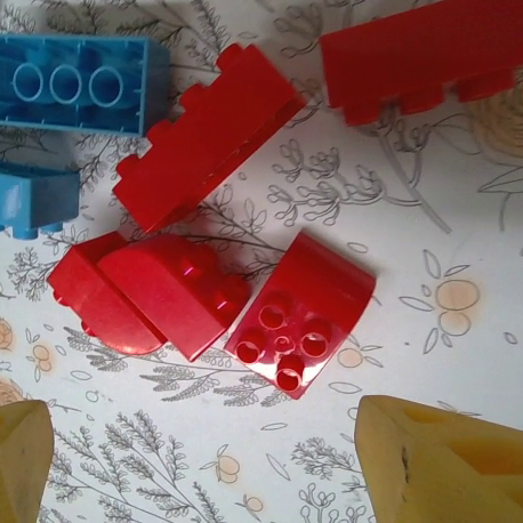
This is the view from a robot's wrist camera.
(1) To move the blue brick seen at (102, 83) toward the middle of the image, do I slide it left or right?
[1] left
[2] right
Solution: 2
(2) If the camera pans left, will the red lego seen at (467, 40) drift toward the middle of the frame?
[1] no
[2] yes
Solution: 1
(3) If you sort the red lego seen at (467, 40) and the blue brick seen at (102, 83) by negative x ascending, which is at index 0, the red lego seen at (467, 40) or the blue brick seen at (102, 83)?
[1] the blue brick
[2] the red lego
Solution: 2
